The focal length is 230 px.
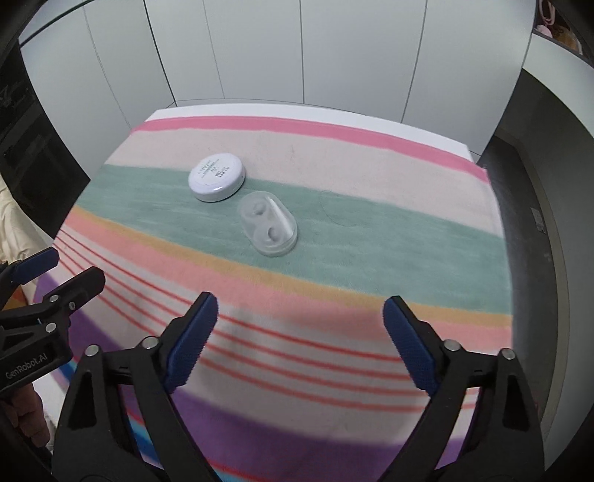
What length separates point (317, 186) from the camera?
21.0cm

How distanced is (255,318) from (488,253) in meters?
0.220

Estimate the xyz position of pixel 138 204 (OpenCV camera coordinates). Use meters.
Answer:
(-0.181, -0.034, 0.212)

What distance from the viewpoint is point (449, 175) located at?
0.710 ft

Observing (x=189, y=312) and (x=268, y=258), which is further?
(x=268, y=258)

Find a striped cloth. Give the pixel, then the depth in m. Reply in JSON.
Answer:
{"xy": [371, 237], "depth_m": 0.180}

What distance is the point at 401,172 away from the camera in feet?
0.712

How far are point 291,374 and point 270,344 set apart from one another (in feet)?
0.083

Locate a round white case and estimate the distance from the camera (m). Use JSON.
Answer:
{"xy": [216, 177], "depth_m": 0.201}

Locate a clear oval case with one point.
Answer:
[268,222]

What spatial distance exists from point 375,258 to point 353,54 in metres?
0.919

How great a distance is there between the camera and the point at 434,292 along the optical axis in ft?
0.503

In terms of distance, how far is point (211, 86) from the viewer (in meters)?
1.024

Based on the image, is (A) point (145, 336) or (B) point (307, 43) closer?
(A) point (145, 336)

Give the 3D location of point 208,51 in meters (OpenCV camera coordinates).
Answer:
(-0.460, -0.935, 0.825)

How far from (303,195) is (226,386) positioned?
16.9cm

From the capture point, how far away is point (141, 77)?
0.844 m

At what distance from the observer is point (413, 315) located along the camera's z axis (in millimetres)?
88

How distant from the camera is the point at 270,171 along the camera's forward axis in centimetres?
22.2

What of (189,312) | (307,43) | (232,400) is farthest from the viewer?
(307,43)
